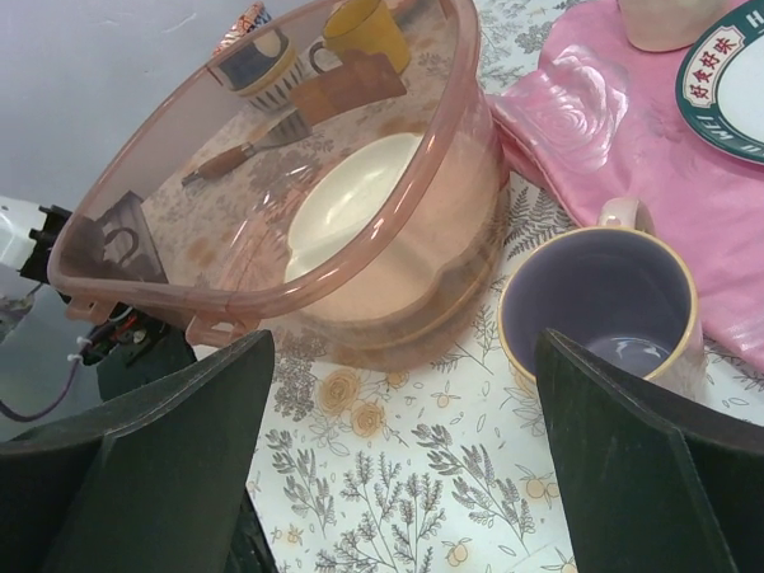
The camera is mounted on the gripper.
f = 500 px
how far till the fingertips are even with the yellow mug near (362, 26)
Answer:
15.9 in
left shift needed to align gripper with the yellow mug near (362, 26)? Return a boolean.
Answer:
True
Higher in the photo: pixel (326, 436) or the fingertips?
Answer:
The fingertips
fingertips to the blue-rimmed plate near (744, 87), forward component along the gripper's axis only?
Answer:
10.5 in
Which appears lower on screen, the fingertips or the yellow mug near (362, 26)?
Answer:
The fingertips
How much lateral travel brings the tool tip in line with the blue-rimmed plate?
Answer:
Right by 10.0 in
